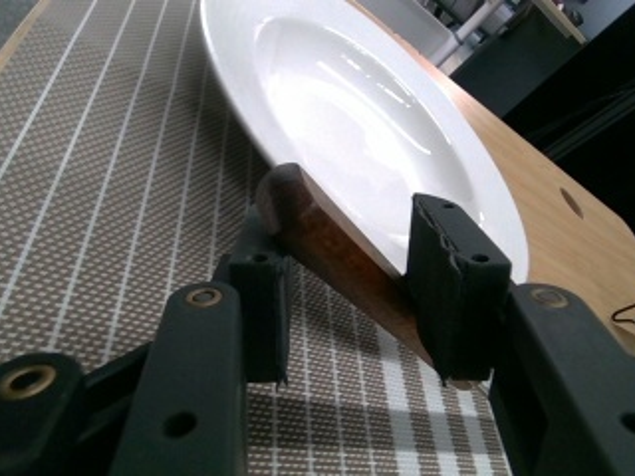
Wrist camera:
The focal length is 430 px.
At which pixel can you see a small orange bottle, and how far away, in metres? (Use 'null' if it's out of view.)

null

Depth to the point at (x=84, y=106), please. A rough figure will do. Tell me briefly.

Close to 0.15 m.

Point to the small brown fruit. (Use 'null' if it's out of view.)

null

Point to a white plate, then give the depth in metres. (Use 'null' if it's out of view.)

(x=370, y=110), 0.27 m

